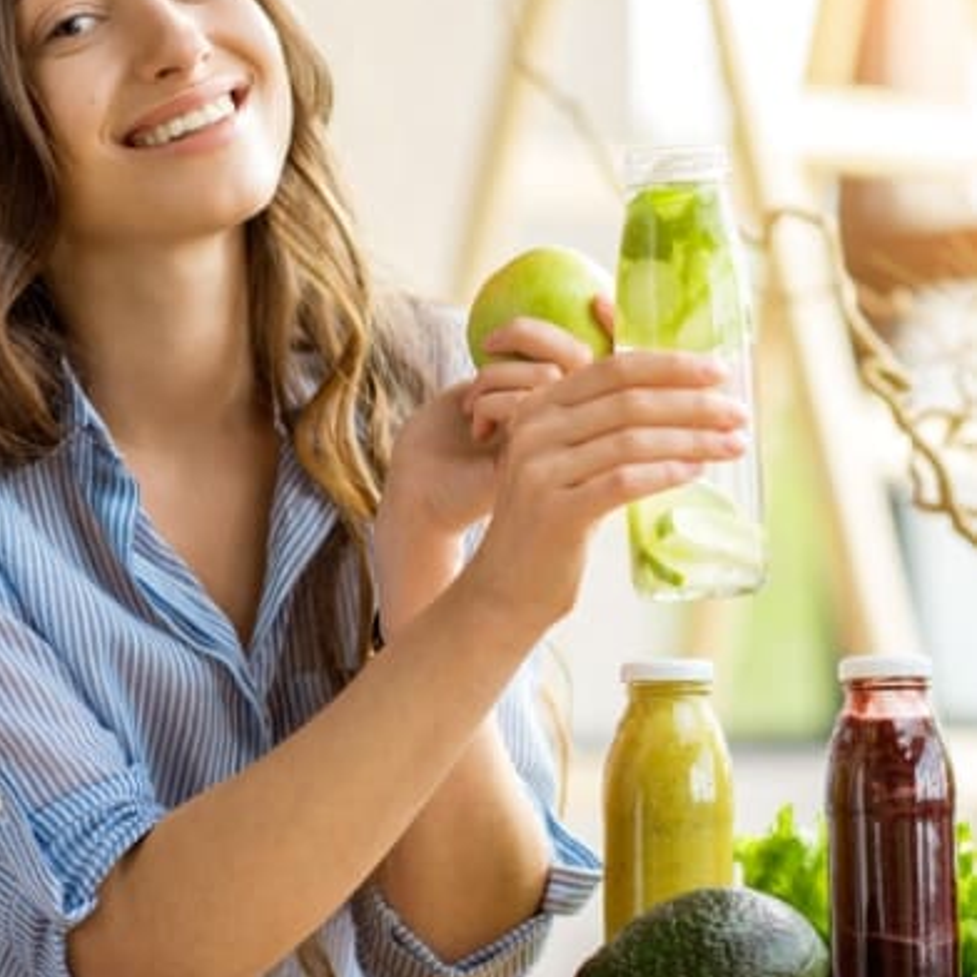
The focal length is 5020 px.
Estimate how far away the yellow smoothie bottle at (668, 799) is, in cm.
238.1
